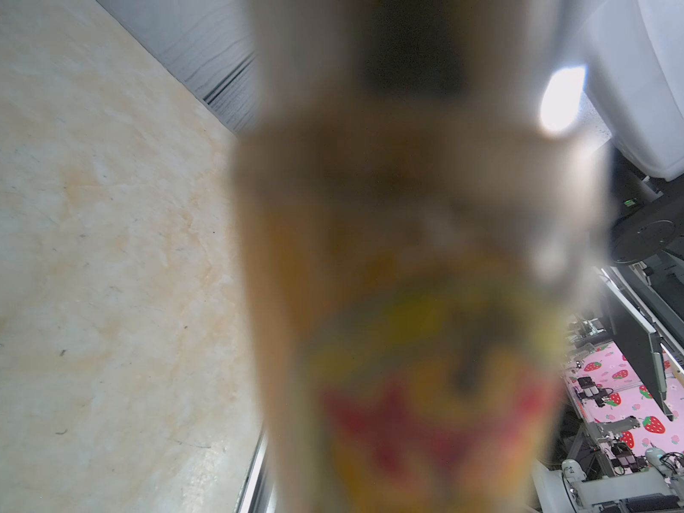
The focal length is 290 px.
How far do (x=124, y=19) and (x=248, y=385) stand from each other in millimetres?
529

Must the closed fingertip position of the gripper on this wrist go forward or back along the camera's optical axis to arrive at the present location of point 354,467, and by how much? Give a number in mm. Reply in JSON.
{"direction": "back", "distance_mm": 36}

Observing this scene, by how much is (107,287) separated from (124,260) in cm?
2.9

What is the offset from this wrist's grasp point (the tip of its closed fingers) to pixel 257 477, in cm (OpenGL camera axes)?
(-9.2, -14.6, -18.8)

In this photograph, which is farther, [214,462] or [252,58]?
[252,58]

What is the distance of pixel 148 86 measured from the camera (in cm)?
41.9

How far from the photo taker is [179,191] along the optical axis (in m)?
0.372

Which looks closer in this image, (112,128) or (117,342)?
(117,342)

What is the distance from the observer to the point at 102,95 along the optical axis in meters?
0.362

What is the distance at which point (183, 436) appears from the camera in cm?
25.4

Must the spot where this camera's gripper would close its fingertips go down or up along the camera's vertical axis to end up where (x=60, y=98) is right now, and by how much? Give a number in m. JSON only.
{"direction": "up", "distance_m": 0.199}

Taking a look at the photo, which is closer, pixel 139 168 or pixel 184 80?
pixel 139 168

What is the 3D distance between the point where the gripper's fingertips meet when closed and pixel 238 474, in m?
0.244

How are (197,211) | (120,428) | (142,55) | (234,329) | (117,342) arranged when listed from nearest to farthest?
(120,428) < (117,342) < (234,329) < (197,211) < (142,55)

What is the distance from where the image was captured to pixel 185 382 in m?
0.275

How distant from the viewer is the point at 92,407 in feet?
0.742

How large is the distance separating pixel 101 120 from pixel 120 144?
0.092 ft

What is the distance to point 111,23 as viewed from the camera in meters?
0.426

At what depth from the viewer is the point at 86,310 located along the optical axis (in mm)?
253

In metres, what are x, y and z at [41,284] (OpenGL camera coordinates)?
(-0.223, -0.020, -0.242)

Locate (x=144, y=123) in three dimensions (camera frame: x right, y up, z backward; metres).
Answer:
(-0.235, 0.149, -0.385)

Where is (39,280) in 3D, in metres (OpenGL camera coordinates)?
(-0.224, -0.017, -0.242)

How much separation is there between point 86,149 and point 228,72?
278mm

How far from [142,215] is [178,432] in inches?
7.97

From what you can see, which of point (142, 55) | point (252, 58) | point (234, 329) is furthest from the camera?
point (252, 58)

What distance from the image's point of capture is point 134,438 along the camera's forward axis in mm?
232

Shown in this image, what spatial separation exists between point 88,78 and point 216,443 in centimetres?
38.9
